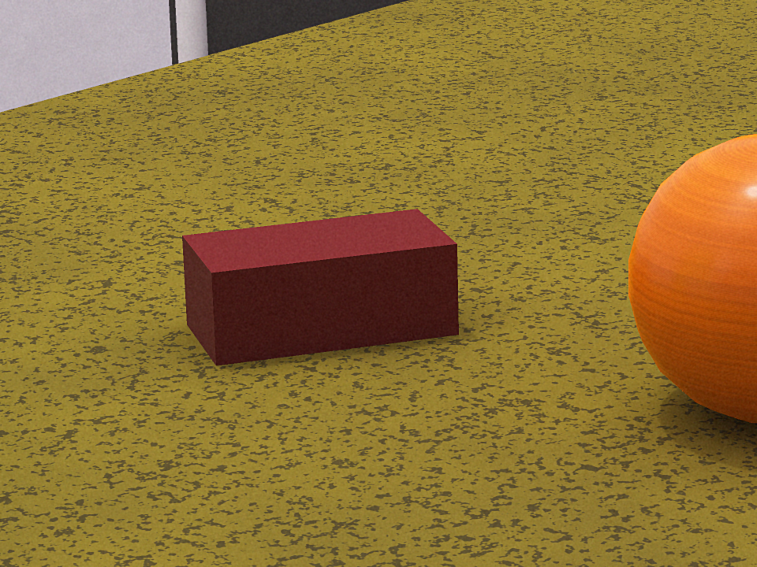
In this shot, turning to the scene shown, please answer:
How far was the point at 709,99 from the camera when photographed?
862 mm

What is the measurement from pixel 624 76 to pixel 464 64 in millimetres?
61

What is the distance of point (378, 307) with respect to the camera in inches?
24.90

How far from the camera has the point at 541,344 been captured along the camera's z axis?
2.077 ft

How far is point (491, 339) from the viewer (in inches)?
25.09

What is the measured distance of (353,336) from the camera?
2.077ft

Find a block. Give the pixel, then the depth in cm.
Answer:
[320, 286], 62.6 cm

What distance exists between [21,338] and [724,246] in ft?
0.65

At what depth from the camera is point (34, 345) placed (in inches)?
25.30

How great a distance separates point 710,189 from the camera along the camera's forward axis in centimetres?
55.4

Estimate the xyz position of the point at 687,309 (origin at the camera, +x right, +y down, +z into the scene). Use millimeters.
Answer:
(68, 6, 552)

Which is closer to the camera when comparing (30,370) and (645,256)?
(645,256)

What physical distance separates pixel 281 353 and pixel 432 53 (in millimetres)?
331

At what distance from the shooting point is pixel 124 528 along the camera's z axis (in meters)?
0.53

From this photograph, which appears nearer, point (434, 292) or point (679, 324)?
point (679, 324)

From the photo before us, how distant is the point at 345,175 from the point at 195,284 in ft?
0.51

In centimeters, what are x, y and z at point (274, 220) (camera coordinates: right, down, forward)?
(-3.1, -1.9, 74.1)
